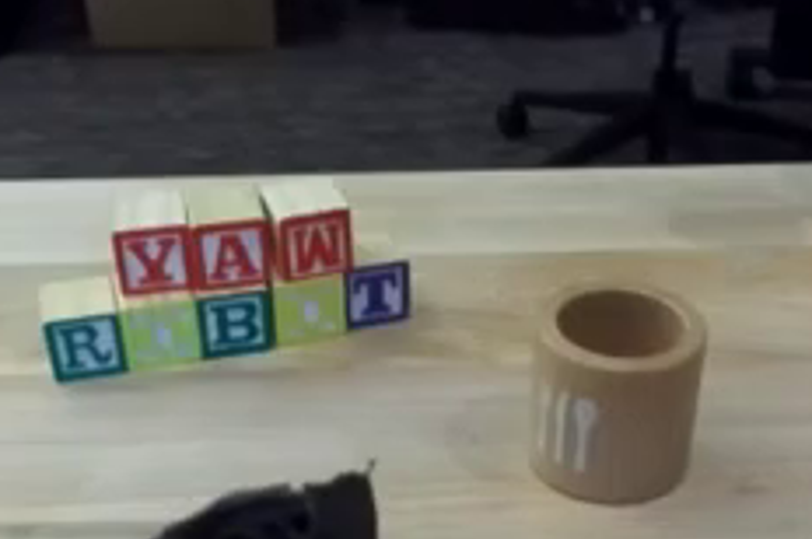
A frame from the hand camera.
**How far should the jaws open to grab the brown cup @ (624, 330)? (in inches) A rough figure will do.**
2 in

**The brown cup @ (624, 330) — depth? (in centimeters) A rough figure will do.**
46 cm

